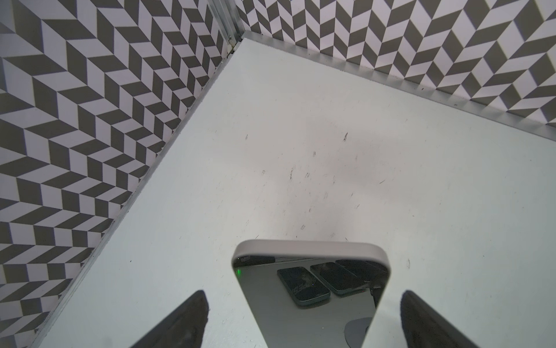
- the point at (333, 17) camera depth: 30cm
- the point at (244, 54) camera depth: 35cm
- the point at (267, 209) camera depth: 27cm
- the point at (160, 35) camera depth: 30cm
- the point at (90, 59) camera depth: 24cm
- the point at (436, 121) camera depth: 28cm
